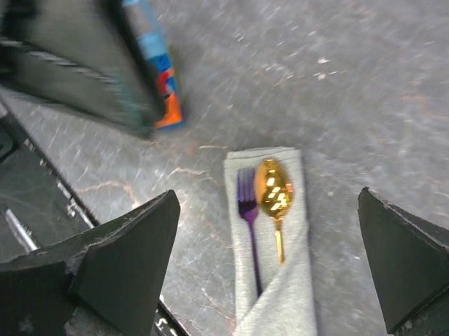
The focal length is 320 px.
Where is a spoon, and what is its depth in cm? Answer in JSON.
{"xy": [271, 184], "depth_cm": 35.7}
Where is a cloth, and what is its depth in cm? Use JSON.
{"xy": [278, 314], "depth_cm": 32.8}
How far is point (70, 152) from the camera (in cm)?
39.6
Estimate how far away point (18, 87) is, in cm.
15.5
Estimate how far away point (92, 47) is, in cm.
15.6
